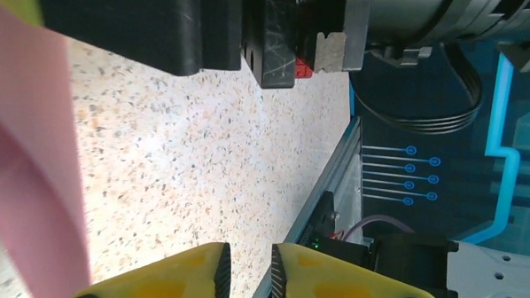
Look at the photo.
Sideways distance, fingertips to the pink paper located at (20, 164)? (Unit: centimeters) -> My estimate is 8.0cm to the left.
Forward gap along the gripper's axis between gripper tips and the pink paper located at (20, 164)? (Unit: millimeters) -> Something like 31mm.
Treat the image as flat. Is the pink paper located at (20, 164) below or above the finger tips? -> In the image, the pink paper located at (20, 164) is above the finger tips.
